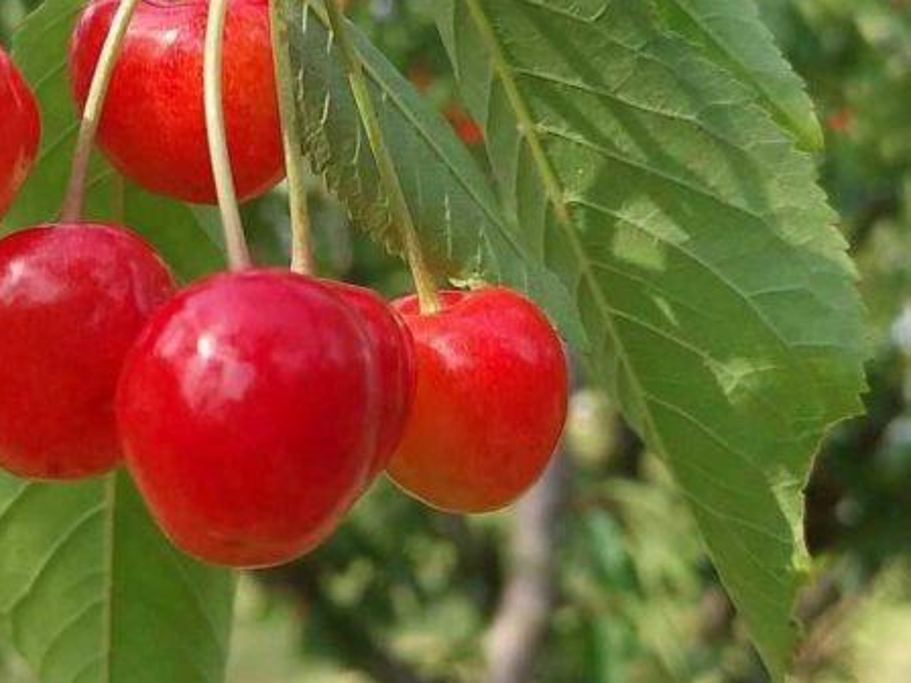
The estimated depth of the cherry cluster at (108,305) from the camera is 21 cm.
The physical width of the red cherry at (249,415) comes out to 2 cm.
